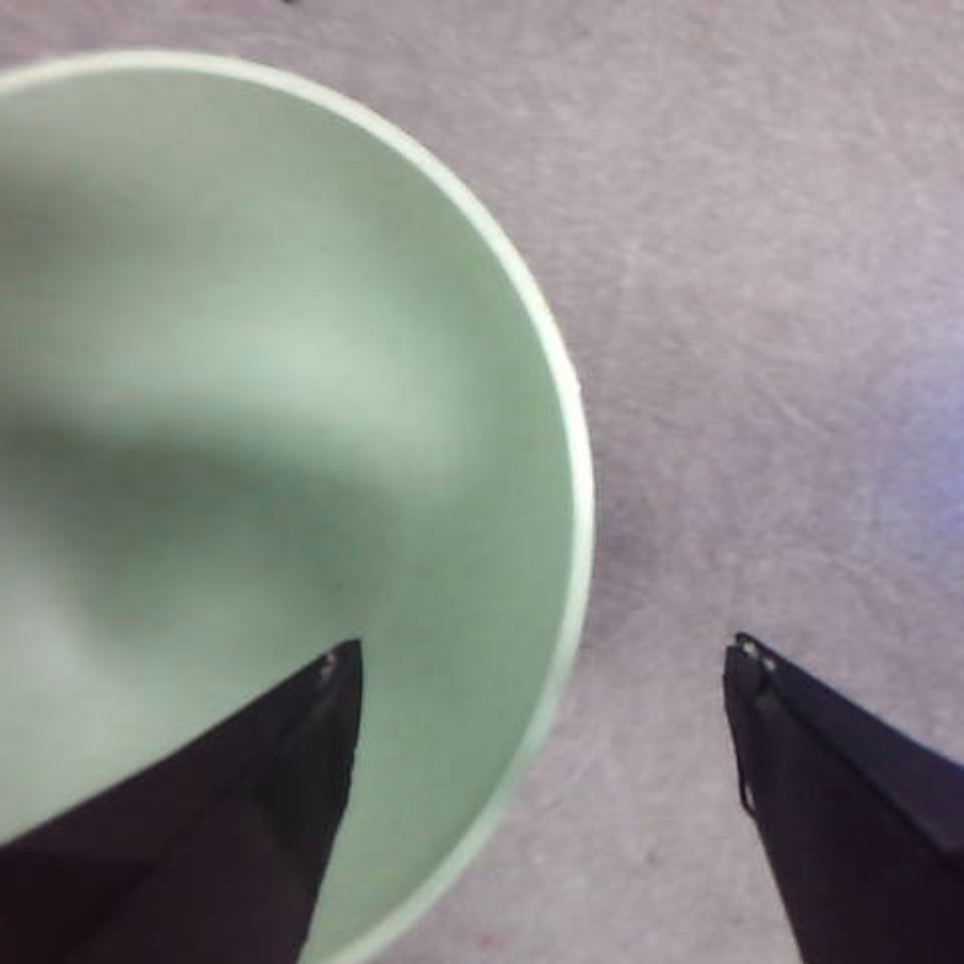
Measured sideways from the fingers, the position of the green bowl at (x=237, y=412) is seventy-eight millimetres to the left.
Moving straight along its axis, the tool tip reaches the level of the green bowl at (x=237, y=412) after one hundred nine millimetres.
